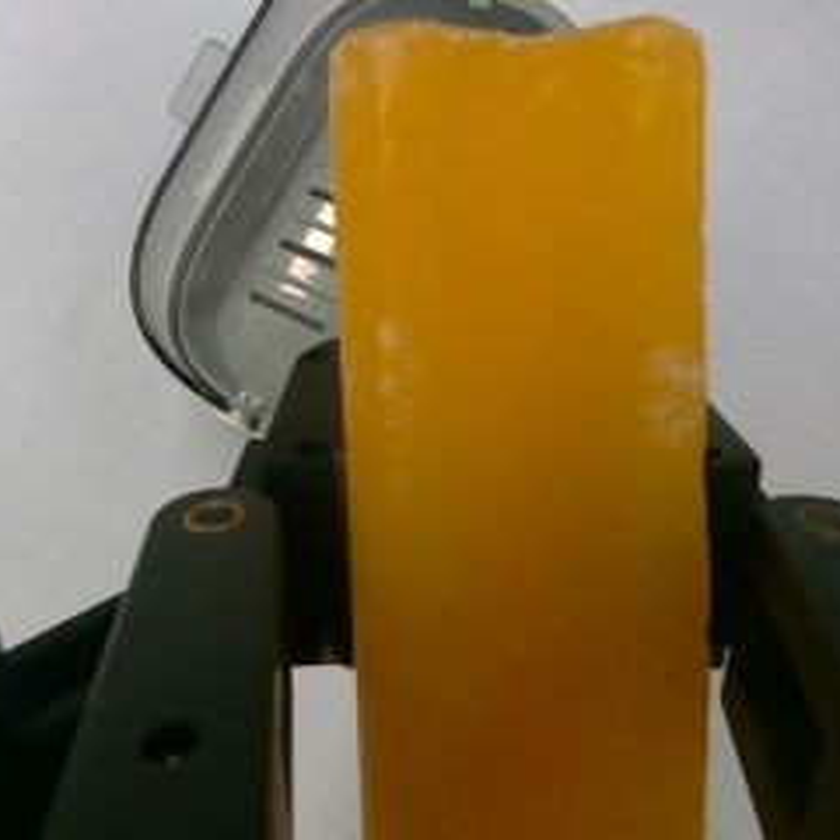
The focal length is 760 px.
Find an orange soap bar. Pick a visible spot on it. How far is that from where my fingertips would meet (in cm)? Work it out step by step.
Where the fingertips would meet: at (460, 387), depth: about 10.8 cm
Orange soap bar: at (523, 141), depth: about 7.1 cm
Ahead = object depth - fingertip depth = 7.1 - 10.8 = -3.7 cm
Right of the fingertips: about 0.4 cm
Down from the fingertips: about -2.1 cm
Straight-line distance = sqrt(ahead^2 + right^2 + down^2) = sqrt((-3.7)^2 + 0.4^2 + (-2.1)^2) = 4.3 cm
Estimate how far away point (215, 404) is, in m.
0.18
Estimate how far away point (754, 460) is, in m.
0.08
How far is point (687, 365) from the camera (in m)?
0.07
